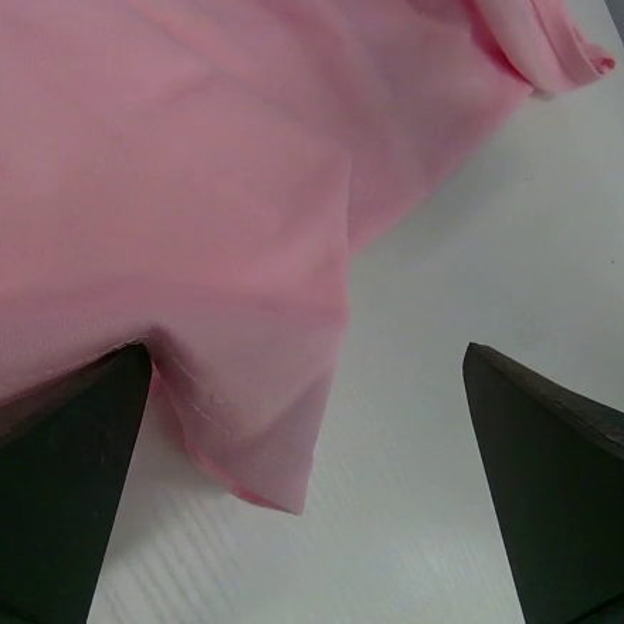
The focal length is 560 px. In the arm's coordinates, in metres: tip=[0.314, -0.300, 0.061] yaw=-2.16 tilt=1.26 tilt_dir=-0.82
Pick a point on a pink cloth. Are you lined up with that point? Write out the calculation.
Pink cloth: pixel (265, 141)
Where the gripper would land if lowered straight down: (242, 373)
Error right in the picture ≈ 0.008 m
Error up in the picture ≈ 0.088 m
Picture right, in the arm's axes = (cos(yaw), sin(yaw)) = (cos(-2.16), sin(-2.16)) = (-0.556, -0.831)
Picture up, in the arm's axes = (-sin(yaw), cos(yaw)) = (0.831, -0.556)
Move = error right × picture right + error up × picture up = 0.008 × (-0.556, -0.831) + 0.088 × (0.831, -0.556) = (0.069, -0.056) m
Target = tip + move = (0.314, -0.300) + (0.069, -0.056) = (0.383, -0.356) m
Length of the move = √(0.069² + (-0.056)²) = 0.089 m
Lined up (within 0.02 m)? 0.089 ≥ 0.02, so no
